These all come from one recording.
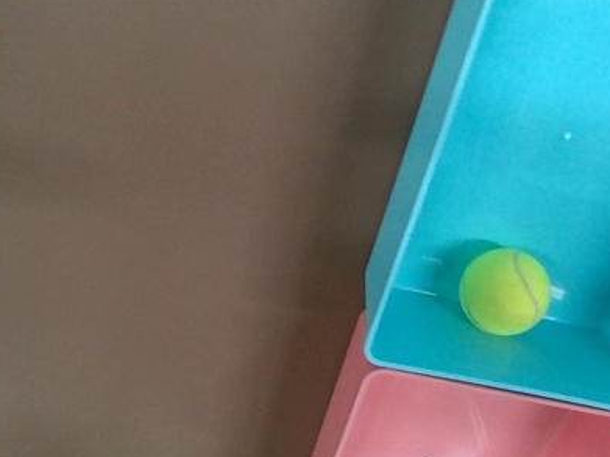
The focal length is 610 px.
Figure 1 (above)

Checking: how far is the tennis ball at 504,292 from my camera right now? 44 cm from the camera.
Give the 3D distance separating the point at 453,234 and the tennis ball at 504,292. Close to 6 cm.
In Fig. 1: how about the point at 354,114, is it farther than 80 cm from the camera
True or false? False.
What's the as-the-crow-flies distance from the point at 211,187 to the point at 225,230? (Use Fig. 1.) About 4 cm.
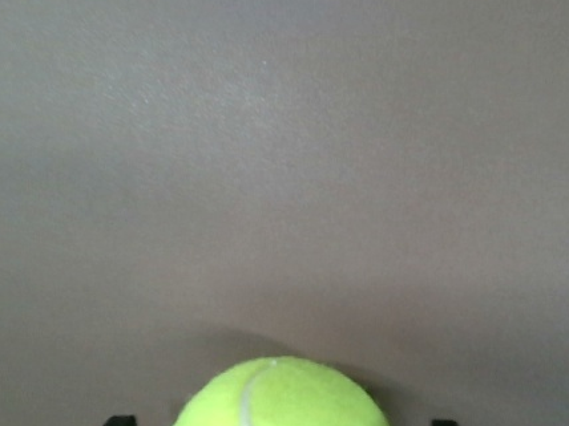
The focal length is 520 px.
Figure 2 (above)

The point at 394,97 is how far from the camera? Looks like 17 cm.
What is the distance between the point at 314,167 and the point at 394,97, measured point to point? Around 3 cm.
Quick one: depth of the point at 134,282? Roughly 18 cm.
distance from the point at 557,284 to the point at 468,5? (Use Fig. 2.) ~9 cm
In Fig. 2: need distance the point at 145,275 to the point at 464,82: Approximately 12 cm.
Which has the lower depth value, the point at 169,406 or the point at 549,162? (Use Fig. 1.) The point at 549,162 is closer.
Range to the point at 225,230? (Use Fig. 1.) That's 48 cm.
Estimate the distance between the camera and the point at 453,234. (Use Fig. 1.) 48 cm.
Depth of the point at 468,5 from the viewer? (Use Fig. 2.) That's 16 cm.
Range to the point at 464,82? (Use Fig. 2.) The point at 464,82 sits about 16 cm away.
